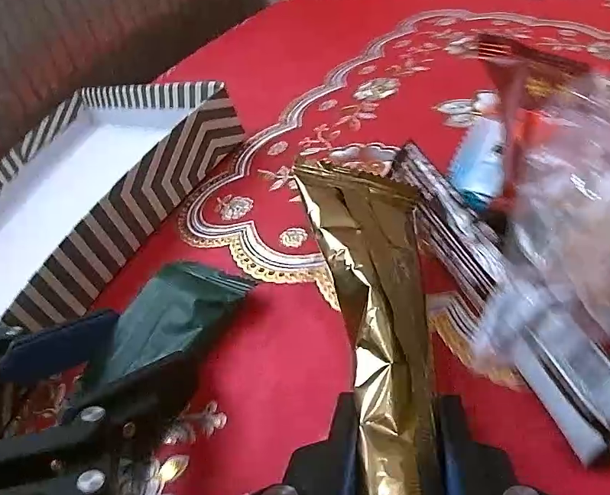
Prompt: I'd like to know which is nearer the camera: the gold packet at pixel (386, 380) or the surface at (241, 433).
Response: The gold packet at pixel (386, 380)

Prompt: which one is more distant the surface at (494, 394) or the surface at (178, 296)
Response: The surface at (178, 296)

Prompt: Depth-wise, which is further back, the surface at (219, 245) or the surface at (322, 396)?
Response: The surface at (219, 245)

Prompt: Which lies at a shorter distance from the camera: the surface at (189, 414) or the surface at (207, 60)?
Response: The surface at (189, 414)

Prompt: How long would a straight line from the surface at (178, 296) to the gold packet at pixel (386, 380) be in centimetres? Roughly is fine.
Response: 10 centimeters

